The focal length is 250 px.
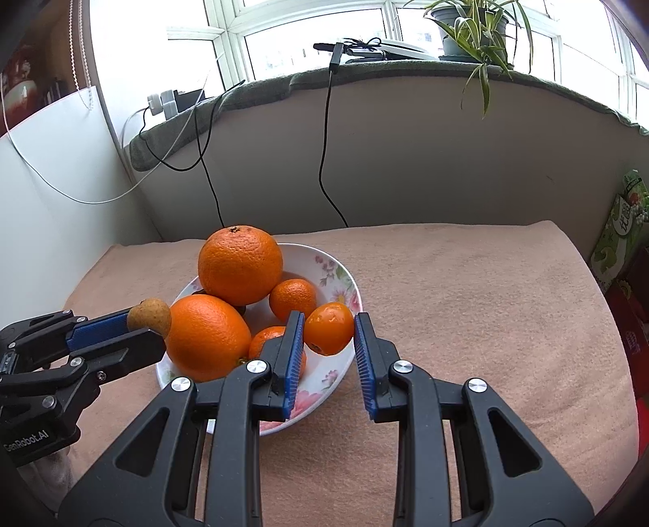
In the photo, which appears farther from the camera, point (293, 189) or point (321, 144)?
point (293, 189)

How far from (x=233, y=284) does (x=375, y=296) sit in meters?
0.120

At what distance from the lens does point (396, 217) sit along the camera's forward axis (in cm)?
43.0

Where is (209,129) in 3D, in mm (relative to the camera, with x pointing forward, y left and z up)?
(353, 198, 215)

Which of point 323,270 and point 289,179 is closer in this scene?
point 323,270

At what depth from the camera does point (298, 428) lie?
0.457ft

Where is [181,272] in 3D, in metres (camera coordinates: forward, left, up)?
(0.297, 0.196, -0.022)

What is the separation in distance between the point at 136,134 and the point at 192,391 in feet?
2.200

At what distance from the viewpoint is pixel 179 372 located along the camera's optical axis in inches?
6.32

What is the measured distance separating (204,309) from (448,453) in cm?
18.6

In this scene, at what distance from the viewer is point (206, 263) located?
179 mm

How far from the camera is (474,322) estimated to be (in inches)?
6.82

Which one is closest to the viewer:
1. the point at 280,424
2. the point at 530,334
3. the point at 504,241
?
the point at 280,424

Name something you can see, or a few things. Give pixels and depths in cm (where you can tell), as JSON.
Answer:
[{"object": "green packet", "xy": [625, 227]}, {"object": "flowered white plate", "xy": [345, 280], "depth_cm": 19.5}, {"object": "small orange mandarin", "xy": [329, 328], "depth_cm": 11.3}, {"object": "pink cloth-covered table", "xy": [467, 304], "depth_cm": 18.7}, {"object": "small brown fruit", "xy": [149, 316], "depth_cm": 10.1}]

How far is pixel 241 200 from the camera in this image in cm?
45.4

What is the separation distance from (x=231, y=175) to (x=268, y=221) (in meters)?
0.115

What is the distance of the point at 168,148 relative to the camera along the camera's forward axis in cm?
39.7

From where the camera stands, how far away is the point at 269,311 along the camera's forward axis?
21.7cm
